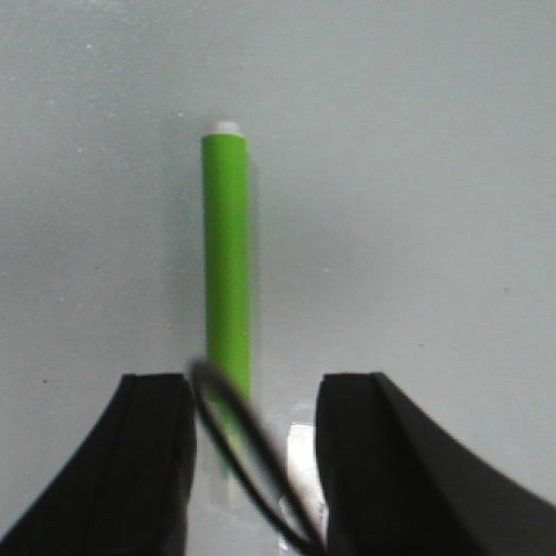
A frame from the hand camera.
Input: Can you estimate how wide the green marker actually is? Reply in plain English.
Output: I'd say 1.6 centimetres.
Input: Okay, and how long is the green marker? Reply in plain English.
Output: Estimated 9.4 centimetres.
